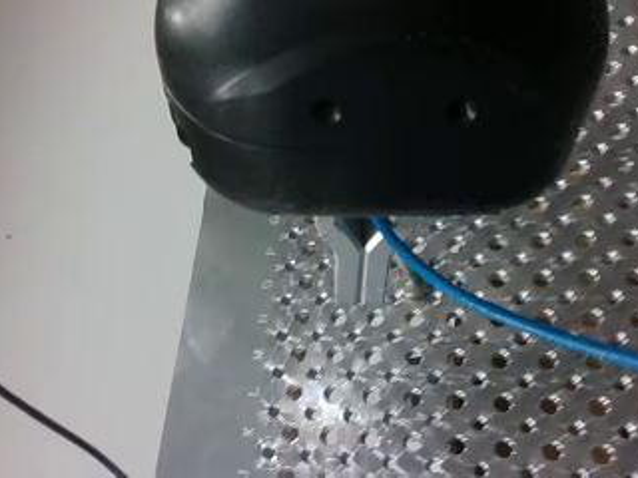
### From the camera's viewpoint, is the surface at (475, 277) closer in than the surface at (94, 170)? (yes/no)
yes

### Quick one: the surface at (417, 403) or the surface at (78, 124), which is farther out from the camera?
the surface at (78, 124)

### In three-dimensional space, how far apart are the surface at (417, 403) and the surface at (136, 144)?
119.2 cm

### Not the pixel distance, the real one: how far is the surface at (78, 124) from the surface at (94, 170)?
16.4 cm

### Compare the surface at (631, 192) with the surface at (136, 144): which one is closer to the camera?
the surface at (631, 192)

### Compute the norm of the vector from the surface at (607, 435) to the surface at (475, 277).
9.1 cm

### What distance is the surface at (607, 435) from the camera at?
26.1 cm

